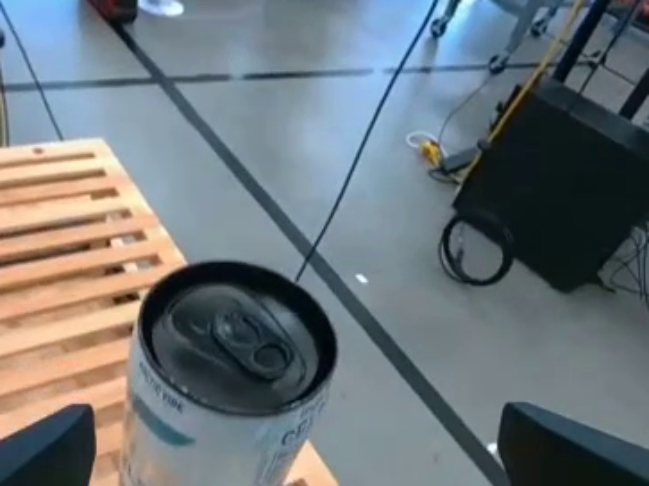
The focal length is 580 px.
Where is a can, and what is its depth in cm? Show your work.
Pixel: (231, 360)
Edges: (125, 418), (292, 459)
Span in the image = sqrt((292 - 125)^2 + (459 - 418)^2) = 172 px
Real span ≈ 4.8 cm
Distance from the camera = focal length * real span / span in the image = 580 * 4.8 / 172 = 16.2 cm
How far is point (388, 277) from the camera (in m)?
2.070
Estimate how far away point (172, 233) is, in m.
2.000
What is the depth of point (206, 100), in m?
2.714
